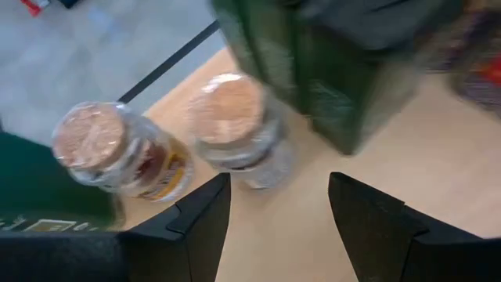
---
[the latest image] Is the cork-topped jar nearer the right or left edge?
left
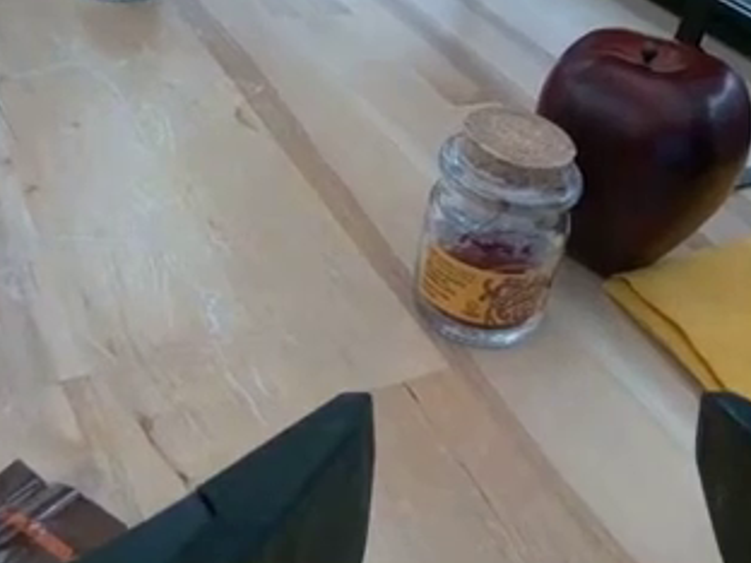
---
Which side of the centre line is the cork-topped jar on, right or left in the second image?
right
